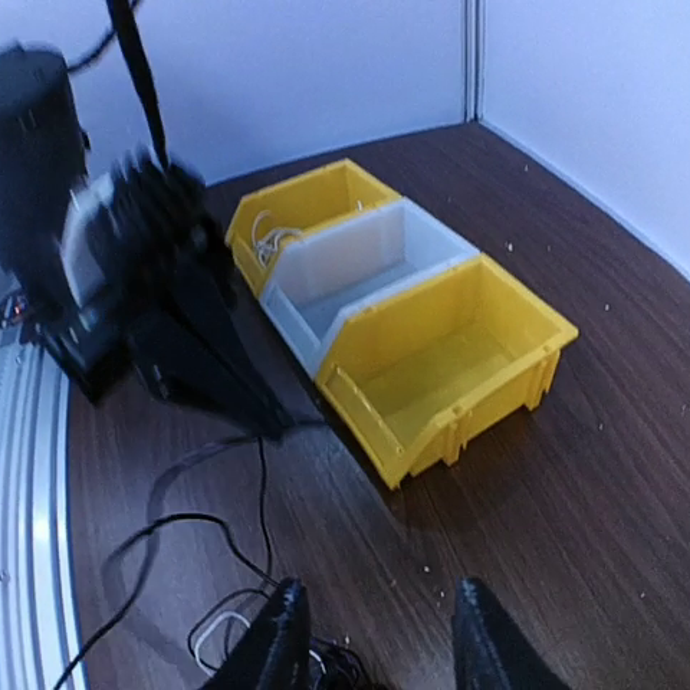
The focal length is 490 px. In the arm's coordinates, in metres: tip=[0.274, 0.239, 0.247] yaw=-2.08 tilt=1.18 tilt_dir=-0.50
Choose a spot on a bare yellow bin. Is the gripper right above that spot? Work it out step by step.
Bare yellow bin: at (431, 365)
Spot straight below the gripper: (399, 682)
Gap right in the image ≈ 0.038 m
Gap up in the image ≈ 0.265 m
Image right, in the arm's axes = (cos(yaw), sin(yaw)) = (cos(-2.08), sin(-2.08)) = (-0.487, -0.873)
Image up, in the arm's axes = (-sin(yaw), cos(yaw)) = (0.873, -0.487)
Move = gap right × image right + gap up × image up = 0.038 × (-0.487, -0.873) + 0.265 × (0.873, -0.487) = (0.213, -0.162) m
Goal = tip + move = (0.274, 0.239) + (0.213, -0.162) = (0.487, 0.077) m
Length of the move = √(0.213² + (-0.162)²) = 0.268 m
Lined up (within 0.02 m)? 0.268 ≥ 0.02, so no
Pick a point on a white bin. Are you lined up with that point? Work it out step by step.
White bin: at (335, 272)
Spot straight below the gripper: (399, 682)
Gap right in the image ≈ -0.050 m
Gap up in the image ≈ 0.373 m
Image right, in the arm's axes = (cos(yaw), sin(yaw)) = (cos(-2.08), sin(-2.08)) = (-0.487, -0.873)
Image up, in the arm's axes = (-sin(yaw), cos(yaw)) = (0.873, -0.487)
Move = gap right × image right + gap up × image up = -0.050 × (-0.487, -0.873) + 0.373 × (0.873, -0.487) = (0.350, -0.138) m
Goal = tip + move = (0.274, 0.239) + (0.350, -0.138) = (0.624, 0.101) m
Length of the move = √(0.350² + (-0.138)²) = 0.376 m
Lined up (within 0.02 m)? 0.376 ≥ 0.02, so no
